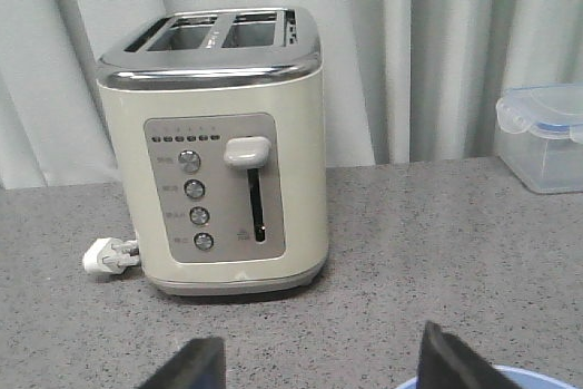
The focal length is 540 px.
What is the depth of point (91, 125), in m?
0.60
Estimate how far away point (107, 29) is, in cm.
54.8
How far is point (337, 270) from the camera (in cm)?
46.3
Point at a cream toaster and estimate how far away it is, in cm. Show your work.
Pixel: (211, 94)
Opposite edges: (117, 159), (324, 145)
Span in pixels = sqrt((324 - 117)^2 + (159 - 145)^2) = 207 px
Actual span: about 14.0 cm
Depth = focal length * actual span / span in pixels = 540 * 14.0 / 207 = 36.5 cm
